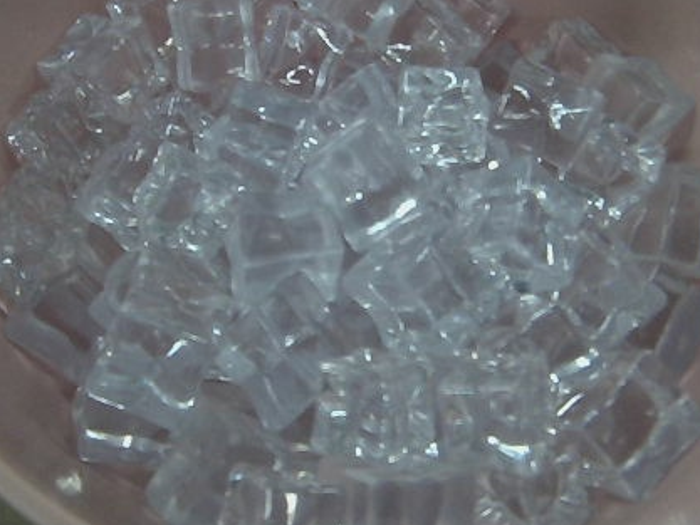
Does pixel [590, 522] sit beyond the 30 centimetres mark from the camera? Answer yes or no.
no
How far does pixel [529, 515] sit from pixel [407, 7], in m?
approximately 0.134 metres
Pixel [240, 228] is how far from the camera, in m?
approximately 0.181 metres
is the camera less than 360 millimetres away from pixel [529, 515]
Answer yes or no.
yes
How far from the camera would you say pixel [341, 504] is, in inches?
approximately 5.7 inches
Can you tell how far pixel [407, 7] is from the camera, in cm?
approximately 21.4 centimetres
